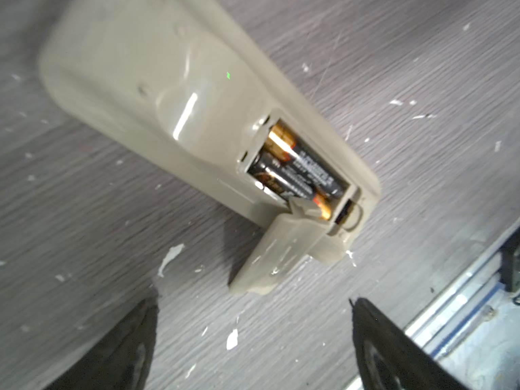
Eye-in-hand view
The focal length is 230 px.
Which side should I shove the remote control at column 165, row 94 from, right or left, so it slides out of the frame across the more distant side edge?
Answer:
left
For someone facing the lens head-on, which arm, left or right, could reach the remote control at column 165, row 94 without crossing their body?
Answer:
right
